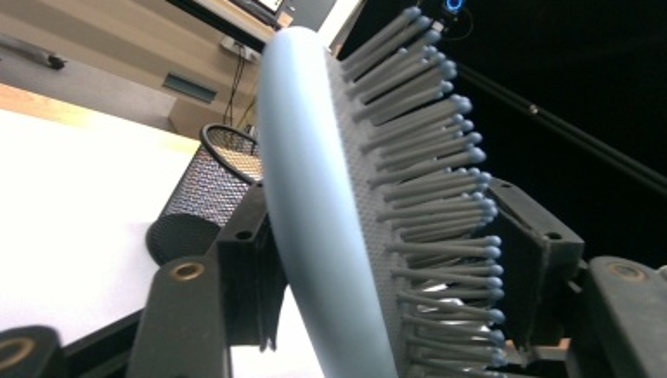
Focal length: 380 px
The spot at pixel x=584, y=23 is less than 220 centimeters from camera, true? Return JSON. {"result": true}
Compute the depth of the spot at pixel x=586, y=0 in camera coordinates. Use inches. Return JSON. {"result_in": 45.0}
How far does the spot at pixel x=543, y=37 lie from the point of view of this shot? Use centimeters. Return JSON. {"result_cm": 123.8}
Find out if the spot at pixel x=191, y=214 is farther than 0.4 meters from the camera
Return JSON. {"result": false}
